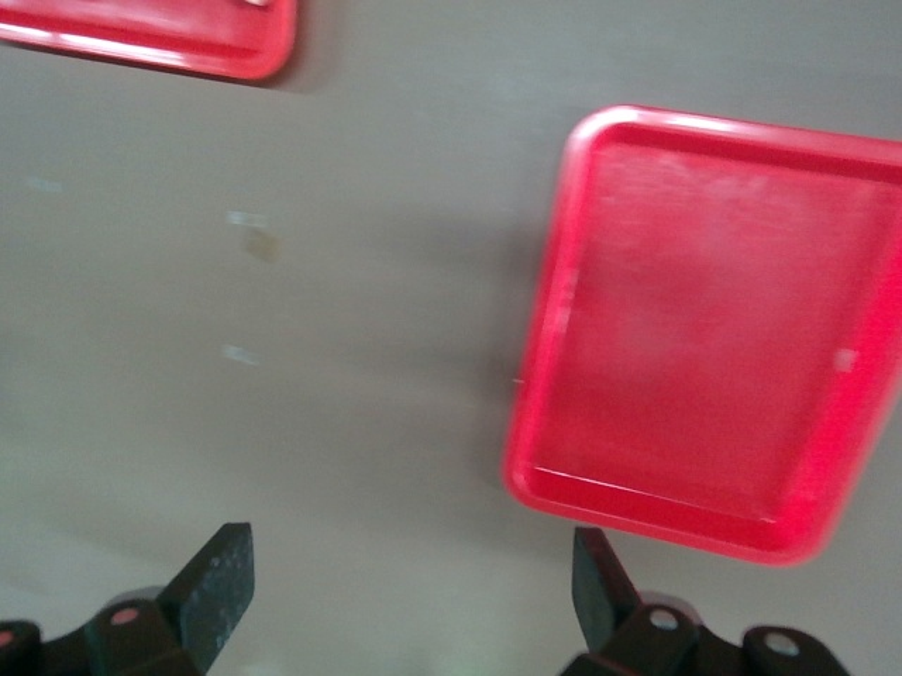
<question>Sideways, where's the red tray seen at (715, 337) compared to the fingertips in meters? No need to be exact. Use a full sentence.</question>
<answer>For the fingers to line up with the red tray seen at (715, 337), the hand should shift 0.22 m to the right.</answer>
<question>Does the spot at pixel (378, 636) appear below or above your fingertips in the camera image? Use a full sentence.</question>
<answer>In the camera image, the spot at pixel (378, 636) is below the fingertips.</answer>
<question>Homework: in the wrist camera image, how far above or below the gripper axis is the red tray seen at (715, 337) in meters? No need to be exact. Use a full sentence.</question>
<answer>The tool-frame vertical offset from the gripper line to the red tray seen at (715, 337) comes out to 0.03 m up.</answer>
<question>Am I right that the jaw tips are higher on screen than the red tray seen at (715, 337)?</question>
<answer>No.</answer>
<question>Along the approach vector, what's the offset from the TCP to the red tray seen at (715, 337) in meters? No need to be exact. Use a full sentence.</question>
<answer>The forward distance from the fingertips along the gripper's axis to the red tray seen at (715, 337) is 0.27 m.</answer>
